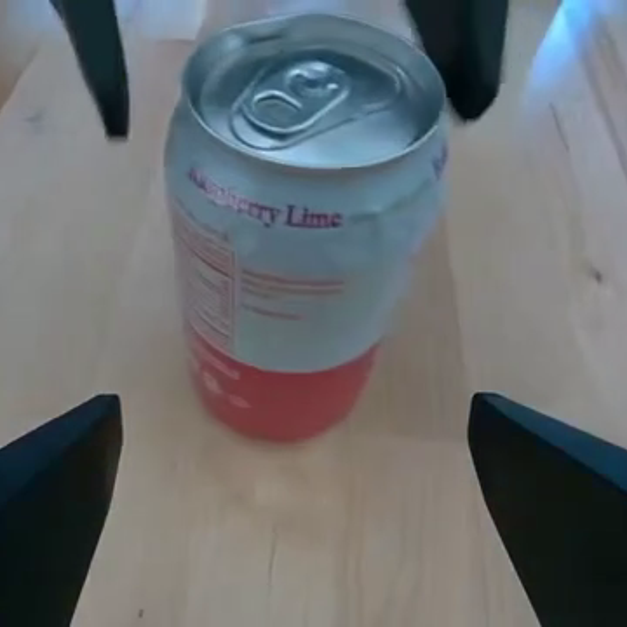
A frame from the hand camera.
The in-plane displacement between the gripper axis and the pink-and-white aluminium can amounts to 0.4 cm right and 4.8 cm up.
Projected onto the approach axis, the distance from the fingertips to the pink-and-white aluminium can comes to 1.7 cm.
